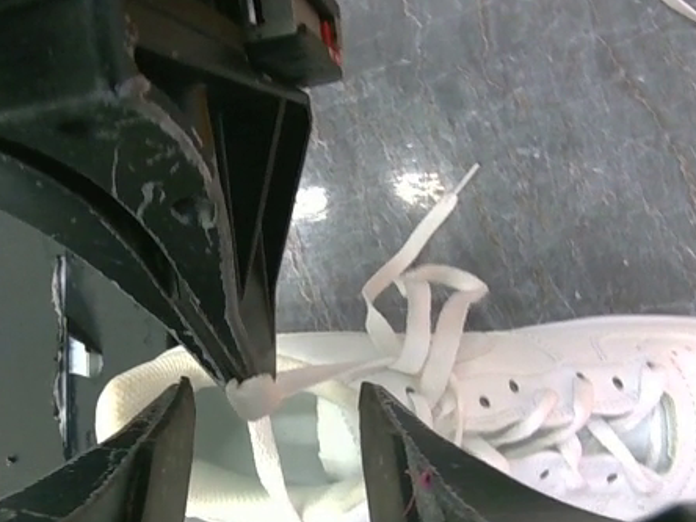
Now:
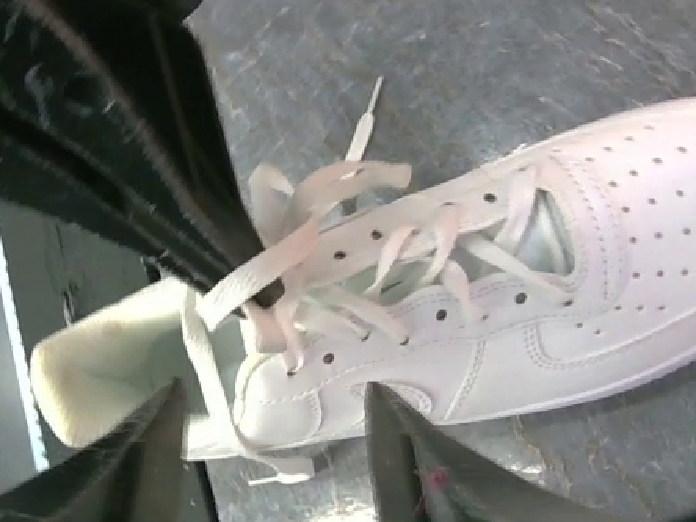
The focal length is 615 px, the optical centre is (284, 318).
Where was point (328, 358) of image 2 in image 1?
hidden
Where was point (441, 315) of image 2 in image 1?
[544, 474]
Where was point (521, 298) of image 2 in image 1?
[612, 477]
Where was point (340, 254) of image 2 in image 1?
[485, 401]
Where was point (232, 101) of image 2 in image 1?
[319, 130]
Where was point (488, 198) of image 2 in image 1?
[615, 382]
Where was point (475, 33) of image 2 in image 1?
[586, 175]
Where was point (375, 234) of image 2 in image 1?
[512, 385]
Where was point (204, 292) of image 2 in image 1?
moved
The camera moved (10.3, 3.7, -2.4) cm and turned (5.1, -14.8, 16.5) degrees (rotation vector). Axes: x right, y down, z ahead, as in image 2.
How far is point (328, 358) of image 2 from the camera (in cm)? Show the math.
Match in image 1: hidden, so can't triangulate
Estimated depth ≈ 20.0 cm
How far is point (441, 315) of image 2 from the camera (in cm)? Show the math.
Match in image 1: (544, 474)
Lens distortion: small
Corrected for the turn = (544, 474) rotated by (-5.1, 14.8, -16.5) degrees = (820, 443)
Parallax in x = 820 − 441 = 379 px
Pixels from centre = 820 − 284 = 536 px
Depth = (focal length × move right − pixels from centre × move ahead) / parallax = (615 × 10.3 − 536 × (-2.4)) / 379 = (6334.5 − (-1286.4)) / 379 = 7620.9 / 379 = 20.1 cm
